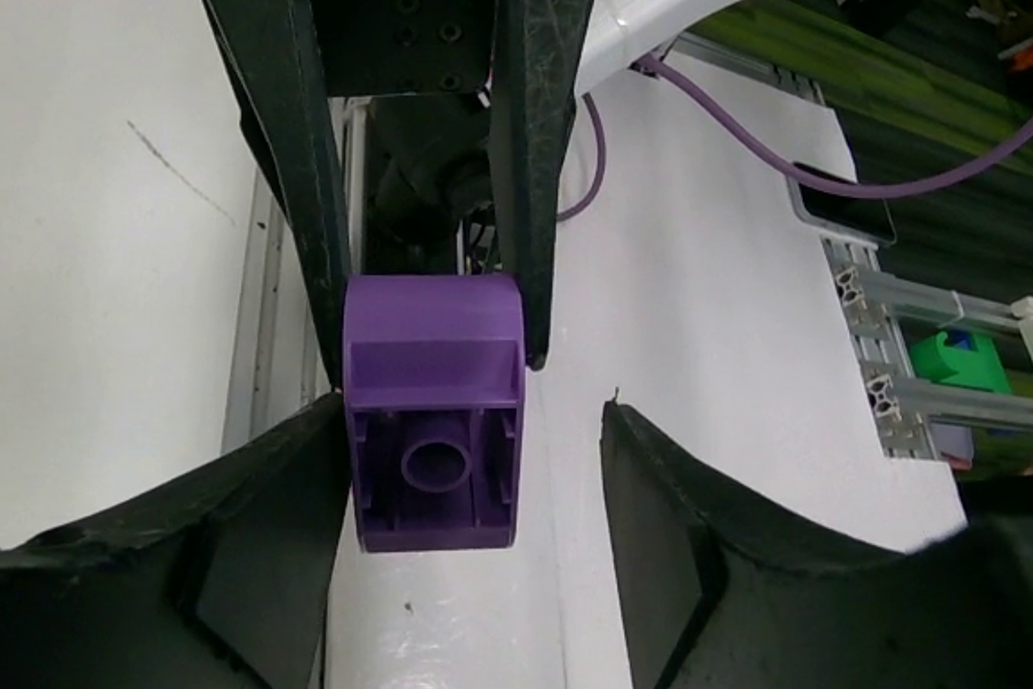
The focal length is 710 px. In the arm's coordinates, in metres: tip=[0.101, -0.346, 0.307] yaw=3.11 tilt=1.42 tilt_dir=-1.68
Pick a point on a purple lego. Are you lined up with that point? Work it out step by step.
Purple lego: at (432, 342)
Where the gripper would land if lowered straight down: (473, 414)
Error right in the image ≈ -0.017 m
Error up in the image ≈ 0.000 m
Image right, in the arm's axes = (cos(yaw), sin(yaw)) = (cos(3.11), sin(3.11)) = (-1.000, 0.032)
Image up, in the arm's axes = (-sin(yaw), cos(yaw)) = (-0.032, -1.000)
Move = error right × image right + error up × image up = -0.017 × (-1.000, 0.032) + 0.000 × (-0.032, -1.000) = (0.017, -0.001) m
Goal = tip + move = (0.101, -0.346) + (0.017, -0.001) = (0.118, -0.347) m
Length of the move = √(0.017² + (-0.001)²) = 0.017 m
Lined up (within 0.02 m)? 0.017 < 0.02, so yes
